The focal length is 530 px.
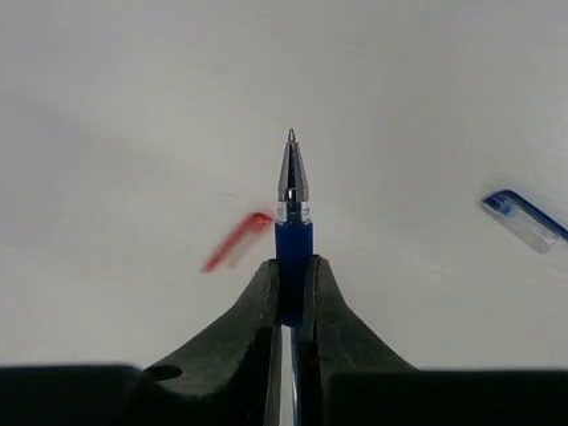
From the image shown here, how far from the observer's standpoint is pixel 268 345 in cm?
8.8

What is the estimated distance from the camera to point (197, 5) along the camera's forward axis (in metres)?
0.302

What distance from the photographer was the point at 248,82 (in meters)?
0.286

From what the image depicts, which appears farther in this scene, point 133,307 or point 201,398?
point 133,307

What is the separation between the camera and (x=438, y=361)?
238 mm

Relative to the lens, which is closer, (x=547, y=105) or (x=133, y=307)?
(x=547, y=105)

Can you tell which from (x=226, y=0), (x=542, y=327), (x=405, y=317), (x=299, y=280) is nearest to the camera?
(x=299, y=280)

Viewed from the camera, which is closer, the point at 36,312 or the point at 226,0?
the point at 226,0

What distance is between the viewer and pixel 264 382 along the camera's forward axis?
7.2 centimetres

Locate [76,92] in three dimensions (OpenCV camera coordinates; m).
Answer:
(-0.130, -0.076, 0.336)

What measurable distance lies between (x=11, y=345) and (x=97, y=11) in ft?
0.726

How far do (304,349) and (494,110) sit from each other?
7.30 inches

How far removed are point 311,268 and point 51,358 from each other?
0.859ft

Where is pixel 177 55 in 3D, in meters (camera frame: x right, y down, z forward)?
(-0.062, -0.091, 0.306)

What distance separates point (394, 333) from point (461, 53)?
0.445 ft

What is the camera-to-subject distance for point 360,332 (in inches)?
3.66

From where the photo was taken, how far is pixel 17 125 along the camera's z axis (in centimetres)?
35.5

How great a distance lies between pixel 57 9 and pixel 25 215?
0.444ft

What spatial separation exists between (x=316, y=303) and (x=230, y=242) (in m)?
0.180

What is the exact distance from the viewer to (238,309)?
108 millimetres

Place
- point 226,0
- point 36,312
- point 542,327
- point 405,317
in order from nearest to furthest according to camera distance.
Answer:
point 542,327, point 405,317, point 226,0, point 36,312

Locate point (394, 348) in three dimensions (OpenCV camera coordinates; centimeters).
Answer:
(5.3, 6.4, 24.6)

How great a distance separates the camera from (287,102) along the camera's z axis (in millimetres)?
276
